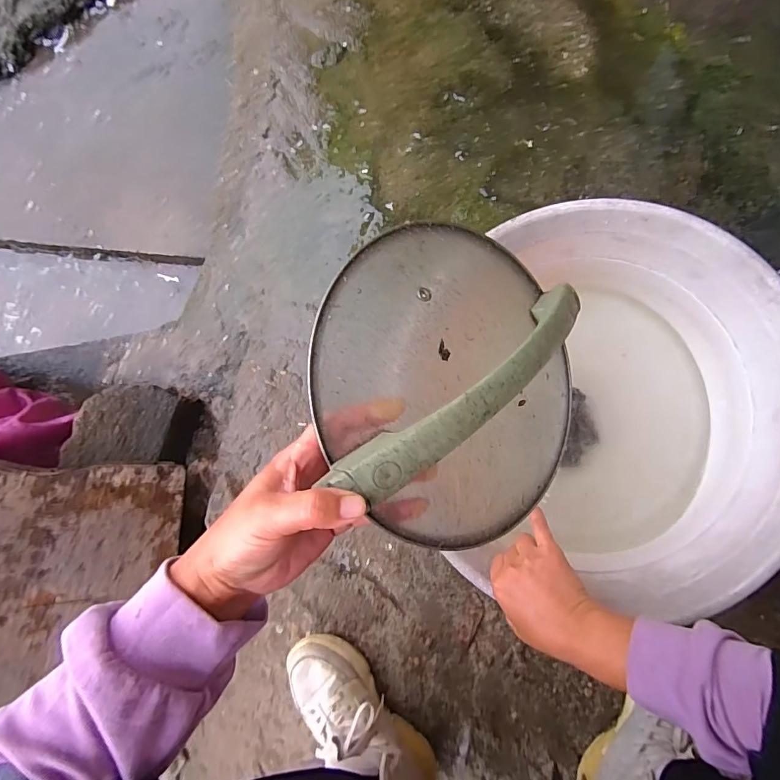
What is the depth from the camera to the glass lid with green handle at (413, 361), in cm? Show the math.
Opposite edges: (442, 224), (442, 550)
Real size parallel to the image plane ≈ 23.5 cm
Size in the image = 550 - 224 = 326 px
Focal length ≈ 450 px
Distance from the camera = focal length * real size / size in the image = 450 * 23.5 / 326 = 32.4 cm
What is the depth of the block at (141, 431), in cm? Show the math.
Opposite edges: (72, 426), (201, 421)
Real size parallel to the image plane ≈ 19.4 cm
Size in the image = sqrt((201 - 72)^2 + (426 - 421)^2) = 129 px
Distance from the camera = focal length * real size / size in the image = 450 * 19.4 / 129 = 67.7 cm
